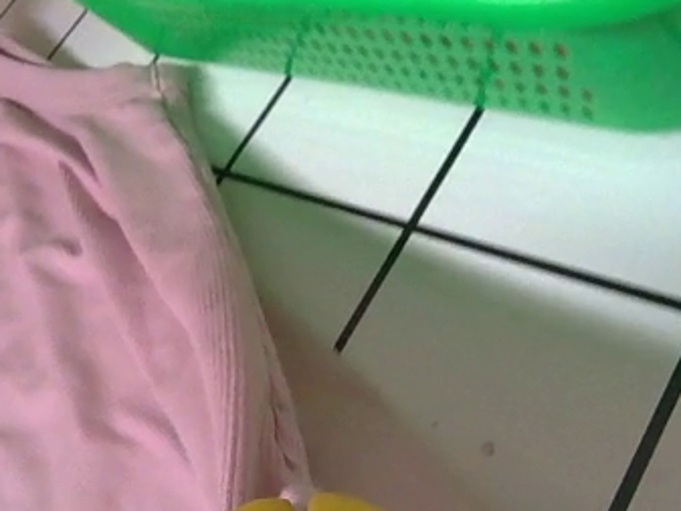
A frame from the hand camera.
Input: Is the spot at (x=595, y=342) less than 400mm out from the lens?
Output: Yes.
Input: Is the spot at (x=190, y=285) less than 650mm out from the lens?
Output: Yes.
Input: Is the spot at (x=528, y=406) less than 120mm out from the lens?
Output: No.
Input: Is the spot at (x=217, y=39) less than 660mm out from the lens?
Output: Yes.
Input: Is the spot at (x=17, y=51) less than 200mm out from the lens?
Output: No.
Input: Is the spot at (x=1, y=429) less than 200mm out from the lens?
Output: No.
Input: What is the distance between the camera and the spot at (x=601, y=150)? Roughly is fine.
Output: 263mm.
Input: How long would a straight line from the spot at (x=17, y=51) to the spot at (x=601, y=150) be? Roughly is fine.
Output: 323mm.
